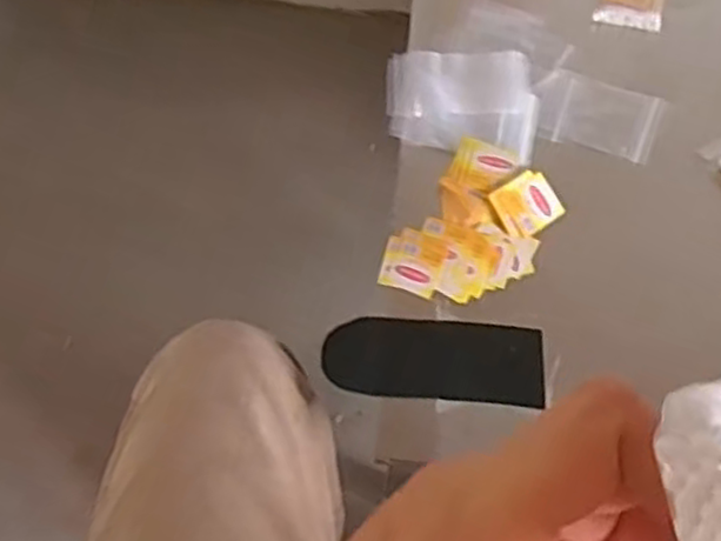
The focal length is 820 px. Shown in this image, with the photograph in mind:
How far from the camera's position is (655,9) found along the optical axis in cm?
72.6

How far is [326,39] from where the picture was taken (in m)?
1.297

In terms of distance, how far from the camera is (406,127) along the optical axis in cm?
69.7

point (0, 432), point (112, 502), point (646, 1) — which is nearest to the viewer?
point (112, 502)

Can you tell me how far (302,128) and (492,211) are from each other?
29.08 inches

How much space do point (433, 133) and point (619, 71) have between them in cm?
18.0

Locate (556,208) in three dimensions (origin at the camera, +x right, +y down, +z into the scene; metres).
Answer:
(0.160, -0.050, 0.670)

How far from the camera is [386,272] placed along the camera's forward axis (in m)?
0.655

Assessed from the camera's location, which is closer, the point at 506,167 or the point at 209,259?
the point at 506,167

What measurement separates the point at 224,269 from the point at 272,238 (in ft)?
0.329

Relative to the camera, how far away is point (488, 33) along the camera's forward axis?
2.398 ft

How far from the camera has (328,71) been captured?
1.308 meters

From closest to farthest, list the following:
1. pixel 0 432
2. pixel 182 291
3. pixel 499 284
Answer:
pixel 499 284, pixel 0 432, pixel 182 291

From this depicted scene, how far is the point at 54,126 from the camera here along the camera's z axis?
180.6cm

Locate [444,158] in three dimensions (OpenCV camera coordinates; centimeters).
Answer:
(7.1, -9.6, 70.1)

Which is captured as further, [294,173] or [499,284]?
[294,173]

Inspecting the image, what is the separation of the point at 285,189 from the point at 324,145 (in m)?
0.108

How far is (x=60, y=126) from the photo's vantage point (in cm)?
182.0

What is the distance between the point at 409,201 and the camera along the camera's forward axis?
0.702 metres

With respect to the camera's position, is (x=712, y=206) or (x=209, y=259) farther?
(x=209, y=259)

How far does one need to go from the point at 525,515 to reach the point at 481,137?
56.2 centimetres

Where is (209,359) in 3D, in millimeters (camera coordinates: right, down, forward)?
(-113, 67, 615)

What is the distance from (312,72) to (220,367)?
80.8 cm
